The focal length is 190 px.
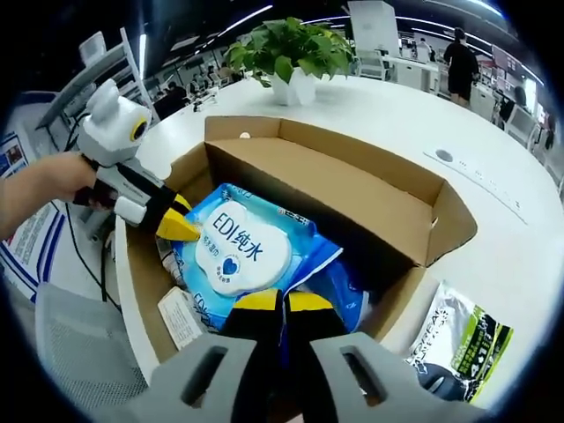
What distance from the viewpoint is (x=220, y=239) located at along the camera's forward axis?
0.542 feet

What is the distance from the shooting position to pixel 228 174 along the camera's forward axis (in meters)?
0.230

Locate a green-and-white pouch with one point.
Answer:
[458, 344]

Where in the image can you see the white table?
(493,256)

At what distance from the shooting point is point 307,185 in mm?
146

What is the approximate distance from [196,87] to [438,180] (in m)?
6.403

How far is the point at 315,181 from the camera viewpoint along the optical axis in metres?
0.155

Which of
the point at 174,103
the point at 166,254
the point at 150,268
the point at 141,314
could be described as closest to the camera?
the point at 141,314

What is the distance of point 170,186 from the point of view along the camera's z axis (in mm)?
236

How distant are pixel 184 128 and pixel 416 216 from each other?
0.864 meters

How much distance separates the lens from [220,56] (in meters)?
4.336

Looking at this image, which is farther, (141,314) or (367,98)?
(367,98)

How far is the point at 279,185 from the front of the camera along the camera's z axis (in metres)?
0.151

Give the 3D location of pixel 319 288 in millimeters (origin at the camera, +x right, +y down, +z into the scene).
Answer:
(26, 57, 121)

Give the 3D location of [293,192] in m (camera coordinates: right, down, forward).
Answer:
(0.008, -0.012, 0.142)

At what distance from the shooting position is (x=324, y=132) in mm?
267

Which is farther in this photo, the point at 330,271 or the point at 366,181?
the point at 366,181

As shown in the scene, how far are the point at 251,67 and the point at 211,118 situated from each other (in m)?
0.326

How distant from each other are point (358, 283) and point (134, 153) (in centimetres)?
26.7
